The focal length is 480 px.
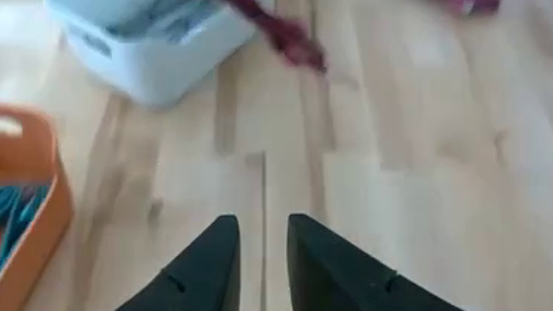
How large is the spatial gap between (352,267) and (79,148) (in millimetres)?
363

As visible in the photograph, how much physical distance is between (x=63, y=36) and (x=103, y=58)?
12.7 cm

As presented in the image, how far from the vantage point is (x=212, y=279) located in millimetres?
73

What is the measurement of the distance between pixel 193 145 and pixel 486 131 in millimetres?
232

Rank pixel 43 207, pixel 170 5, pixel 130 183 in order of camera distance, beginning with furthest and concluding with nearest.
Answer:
1. pixel 170 5
2. pixel 130 183
3. pixel 43 207

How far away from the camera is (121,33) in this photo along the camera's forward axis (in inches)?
18.76

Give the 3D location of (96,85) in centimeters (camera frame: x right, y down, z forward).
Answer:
(-17.2, -6.7, 44.1)

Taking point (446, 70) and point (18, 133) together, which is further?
point (446, 70)

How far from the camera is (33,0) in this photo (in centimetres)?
53.4

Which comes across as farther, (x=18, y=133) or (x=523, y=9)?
(x=523, y=9)

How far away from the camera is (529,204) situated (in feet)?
1.17

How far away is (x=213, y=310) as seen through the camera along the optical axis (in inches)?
2.52

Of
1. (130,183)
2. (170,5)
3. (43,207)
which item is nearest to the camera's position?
(43,207)

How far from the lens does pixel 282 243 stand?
33.8cm

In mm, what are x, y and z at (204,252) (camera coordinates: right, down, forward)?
(-13, 17, 84)

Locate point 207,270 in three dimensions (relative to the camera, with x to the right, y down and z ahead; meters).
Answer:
(-0.011, 0.018, 0.076)

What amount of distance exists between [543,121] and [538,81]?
47mm

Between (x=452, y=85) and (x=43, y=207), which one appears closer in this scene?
(x=43, y=207)

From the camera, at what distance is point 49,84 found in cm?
44.4

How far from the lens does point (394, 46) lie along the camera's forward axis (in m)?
0.46

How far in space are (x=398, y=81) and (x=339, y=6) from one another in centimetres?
12.0

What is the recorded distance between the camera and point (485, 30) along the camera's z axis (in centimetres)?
47.3

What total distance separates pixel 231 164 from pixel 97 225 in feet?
0.37
